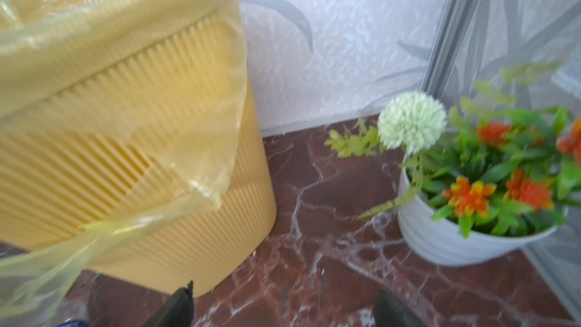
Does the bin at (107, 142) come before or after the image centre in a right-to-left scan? after
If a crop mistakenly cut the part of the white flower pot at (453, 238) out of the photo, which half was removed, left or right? right
